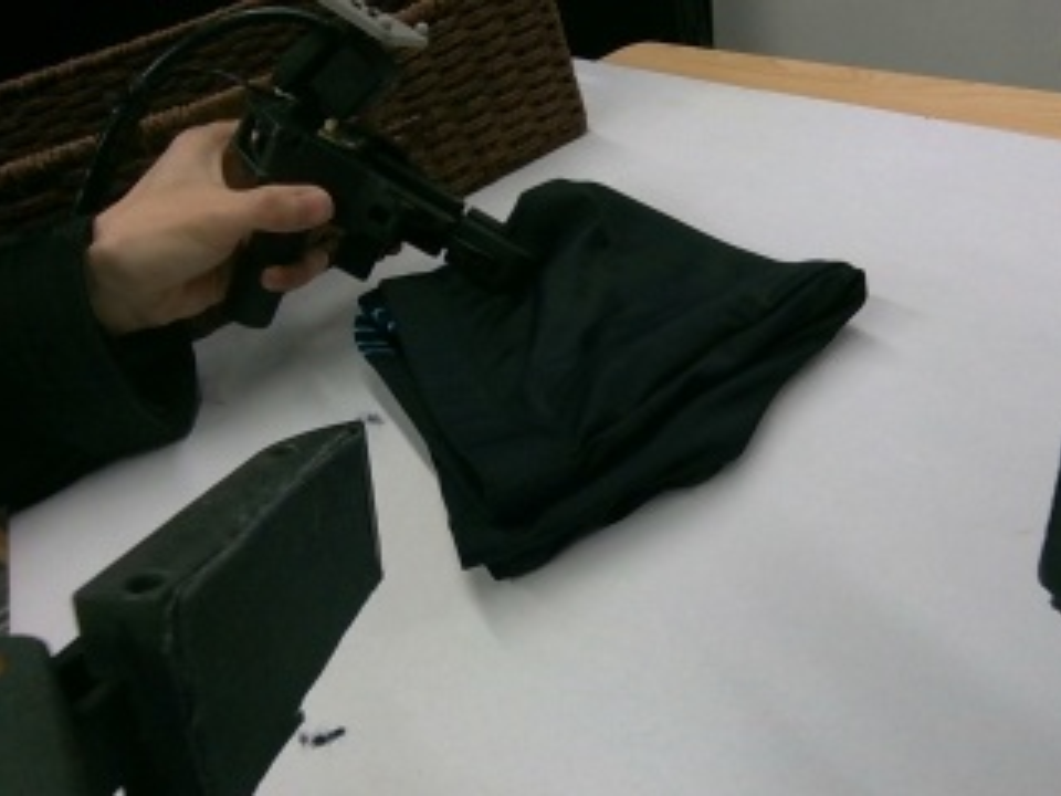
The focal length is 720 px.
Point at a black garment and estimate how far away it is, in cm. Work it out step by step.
Position in the image: (64, 399)
Edge pixels: (17, 232), (76, 477)
Apparent size = sqrt((76 - 17)^2 + (477 - 232)^2) = 252 px
Real size: about 11.2 cm
Depth = focal length * real size / apparent size = 720 * 11.2 / 252 = 32.0 cm
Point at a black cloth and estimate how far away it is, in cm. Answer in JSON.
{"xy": [588, 386], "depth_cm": 25.6}
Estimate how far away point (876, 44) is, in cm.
155.8
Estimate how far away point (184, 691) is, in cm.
5.9
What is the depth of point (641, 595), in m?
0.222
